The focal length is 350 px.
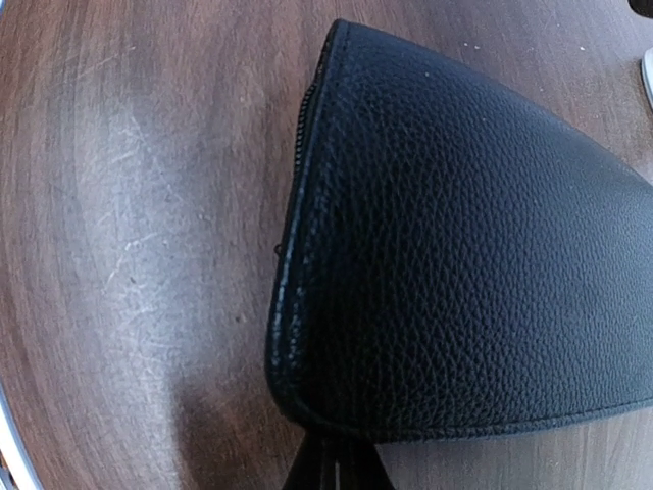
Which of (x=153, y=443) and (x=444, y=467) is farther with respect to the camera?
(x=444, y=467)

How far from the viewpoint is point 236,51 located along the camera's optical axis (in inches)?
3.76

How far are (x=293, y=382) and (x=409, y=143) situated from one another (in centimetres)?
5.5

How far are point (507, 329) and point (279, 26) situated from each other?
0.113 meters

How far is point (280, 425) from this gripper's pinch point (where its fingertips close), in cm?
1.7

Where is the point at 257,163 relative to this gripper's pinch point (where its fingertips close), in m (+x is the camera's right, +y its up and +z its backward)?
(-0.023, 0.077, -0.004)

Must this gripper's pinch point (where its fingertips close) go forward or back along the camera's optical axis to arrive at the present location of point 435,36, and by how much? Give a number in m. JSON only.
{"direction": "forward", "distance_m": 0.022}

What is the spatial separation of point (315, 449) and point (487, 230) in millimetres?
65

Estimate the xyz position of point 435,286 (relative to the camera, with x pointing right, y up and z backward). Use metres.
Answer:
(0.022, -0.009, -0.070)

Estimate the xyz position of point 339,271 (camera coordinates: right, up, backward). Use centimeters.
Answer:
(0.1, -0.5, -6.5)

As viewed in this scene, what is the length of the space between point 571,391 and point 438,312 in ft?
0.179

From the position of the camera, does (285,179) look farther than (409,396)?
Yes

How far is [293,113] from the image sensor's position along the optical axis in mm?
99

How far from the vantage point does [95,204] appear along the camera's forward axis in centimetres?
8.4

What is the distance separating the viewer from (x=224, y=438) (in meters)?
0.089

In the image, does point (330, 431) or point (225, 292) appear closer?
point (330, 431)

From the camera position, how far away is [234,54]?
3.76 inches

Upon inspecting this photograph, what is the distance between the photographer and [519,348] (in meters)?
0.073

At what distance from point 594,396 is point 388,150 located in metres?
0.096

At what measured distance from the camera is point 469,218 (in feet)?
0.247

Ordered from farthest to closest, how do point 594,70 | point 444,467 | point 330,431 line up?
point 594,70, point 444,467, point 330,431

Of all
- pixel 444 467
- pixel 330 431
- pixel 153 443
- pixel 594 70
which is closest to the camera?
pixel 330 431

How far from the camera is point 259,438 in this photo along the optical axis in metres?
0.092

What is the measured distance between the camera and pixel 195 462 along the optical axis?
86mm

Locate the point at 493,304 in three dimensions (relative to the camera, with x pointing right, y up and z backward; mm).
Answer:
(37, -14, -73)

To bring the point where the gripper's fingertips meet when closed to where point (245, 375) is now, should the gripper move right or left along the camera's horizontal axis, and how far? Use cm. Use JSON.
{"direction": "left", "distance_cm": 2.6}

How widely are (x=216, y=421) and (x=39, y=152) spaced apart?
100 millimetres
